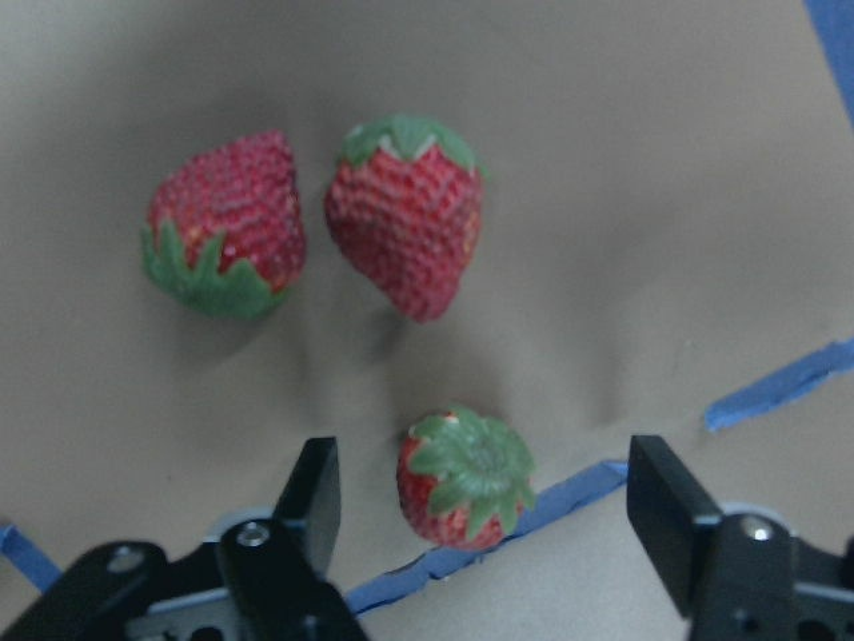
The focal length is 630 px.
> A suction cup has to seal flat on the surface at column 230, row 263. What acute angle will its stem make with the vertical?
14 degrees
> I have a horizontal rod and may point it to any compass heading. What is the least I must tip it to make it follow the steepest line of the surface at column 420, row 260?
8 degrees
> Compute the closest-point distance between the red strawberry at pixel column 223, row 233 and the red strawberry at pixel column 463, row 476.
4 cm
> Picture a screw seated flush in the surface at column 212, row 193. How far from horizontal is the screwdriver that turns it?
44 degrees
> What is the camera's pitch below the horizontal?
72 degrees
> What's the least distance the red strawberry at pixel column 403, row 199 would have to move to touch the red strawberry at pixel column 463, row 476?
3 cm
